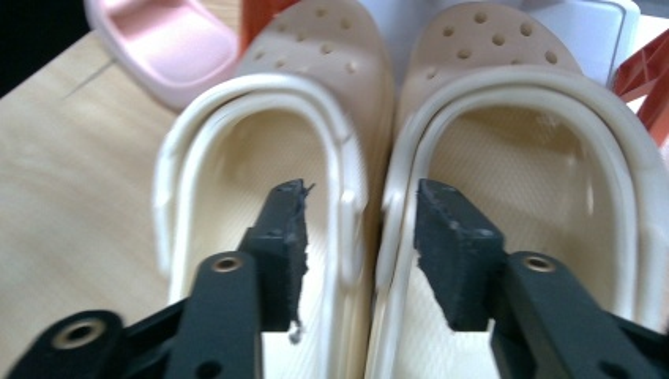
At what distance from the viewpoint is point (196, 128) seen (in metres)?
0.150

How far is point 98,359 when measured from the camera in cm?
5.0

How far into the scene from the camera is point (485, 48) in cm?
16.6

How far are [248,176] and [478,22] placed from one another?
0.470 feet

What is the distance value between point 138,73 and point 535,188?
1.070 ft

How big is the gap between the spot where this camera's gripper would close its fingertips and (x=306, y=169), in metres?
0.074

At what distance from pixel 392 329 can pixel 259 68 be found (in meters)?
0.142

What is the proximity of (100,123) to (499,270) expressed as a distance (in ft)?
1.137

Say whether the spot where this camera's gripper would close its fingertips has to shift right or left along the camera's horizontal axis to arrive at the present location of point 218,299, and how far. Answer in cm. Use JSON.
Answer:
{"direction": "left", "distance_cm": 2.9}

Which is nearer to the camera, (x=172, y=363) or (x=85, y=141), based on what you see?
(x=172, y=363)

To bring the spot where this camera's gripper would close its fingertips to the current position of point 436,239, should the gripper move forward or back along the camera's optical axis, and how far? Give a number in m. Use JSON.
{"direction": "back", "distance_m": 0.026}

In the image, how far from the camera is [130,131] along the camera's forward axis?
0.295 meters

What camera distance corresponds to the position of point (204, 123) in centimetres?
14.9

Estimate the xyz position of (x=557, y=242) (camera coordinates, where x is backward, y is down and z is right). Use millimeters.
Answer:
(-146, 23, 96)

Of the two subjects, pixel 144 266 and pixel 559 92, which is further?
pixel 144 266

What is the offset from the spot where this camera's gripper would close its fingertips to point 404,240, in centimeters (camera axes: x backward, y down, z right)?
(-1.3, 1.2, 1.7)

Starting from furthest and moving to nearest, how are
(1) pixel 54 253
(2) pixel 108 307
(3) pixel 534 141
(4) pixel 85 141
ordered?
(4) pixel 85 141
(1) pixel 54 253
(2) pixel 108 307
(3) pixel 534 141

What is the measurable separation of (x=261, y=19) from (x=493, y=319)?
229mm

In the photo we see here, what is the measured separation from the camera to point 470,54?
167 mm

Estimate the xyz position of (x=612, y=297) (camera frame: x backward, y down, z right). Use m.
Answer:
(-0.101, 0.032, 0.083)

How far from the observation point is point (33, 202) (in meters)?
0.269

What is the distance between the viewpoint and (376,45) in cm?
18.0

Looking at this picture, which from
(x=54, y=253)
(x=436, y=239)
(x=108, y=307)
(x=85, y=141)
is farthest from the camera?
(x=85, y=141)

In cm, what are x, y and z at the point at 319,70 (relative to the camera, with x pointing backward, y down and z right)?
(-17.6, -6.1, -0.7)

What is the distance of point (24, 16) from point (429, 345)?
545 millimetres

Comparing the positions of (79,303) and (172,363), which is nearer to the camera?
(172,363)

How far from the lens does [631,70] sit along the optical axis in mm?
212
